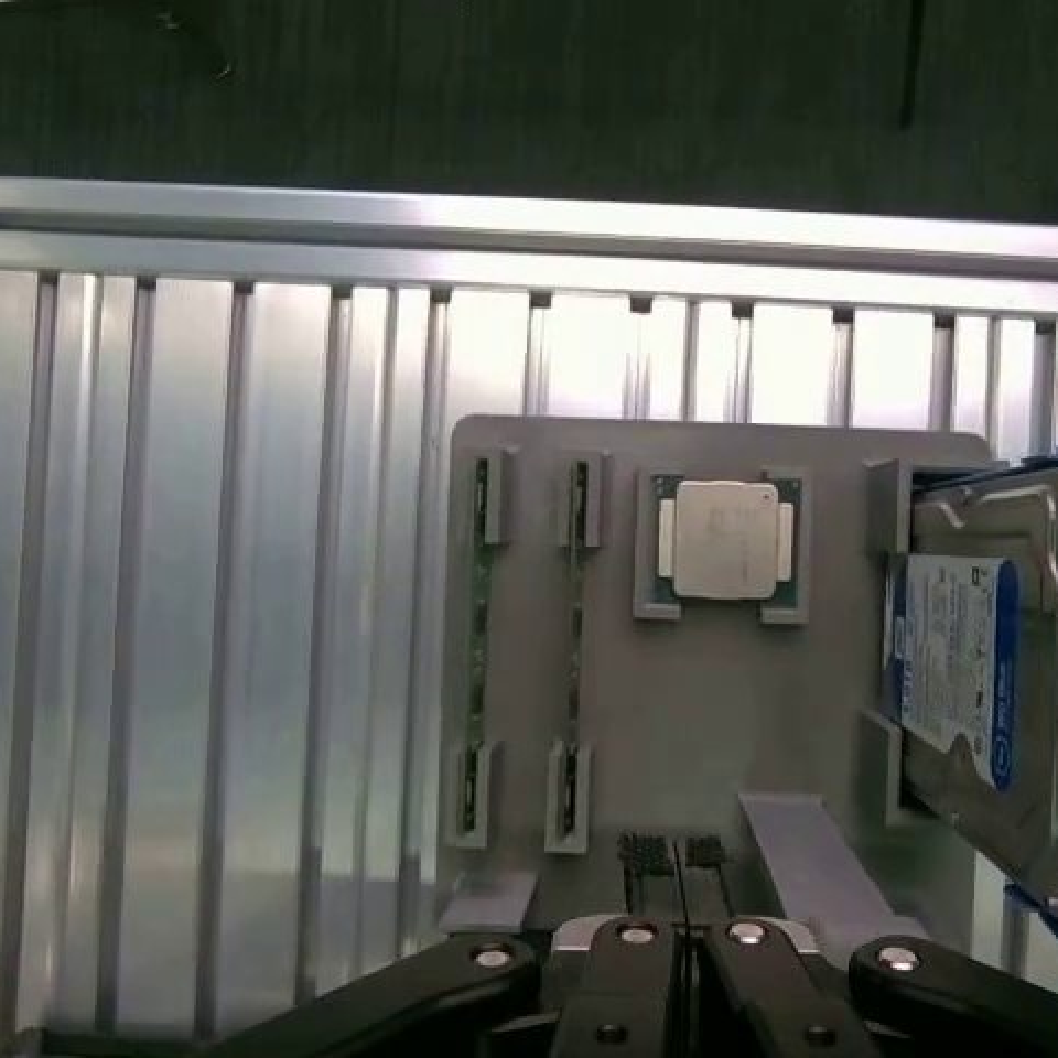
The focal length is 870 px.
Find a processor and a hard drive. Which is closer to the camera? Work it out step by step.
Processor: at (721, 538), depth ≈ 31.9 cm
Hard drive: at (986, 686), depth ≈ 23.1 cm
Depths: 23.1 < 31.9
Closer: hard drive
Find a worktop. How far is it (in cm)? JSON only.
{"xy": [214, 552], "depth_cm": 34.3}
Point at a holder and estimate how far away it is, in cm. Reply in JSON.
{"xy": [655, 728], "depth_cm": 33.2}
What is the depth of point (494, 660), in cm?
33.2
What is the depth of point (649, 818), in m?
0.332
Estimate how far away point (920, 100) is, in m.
1.188
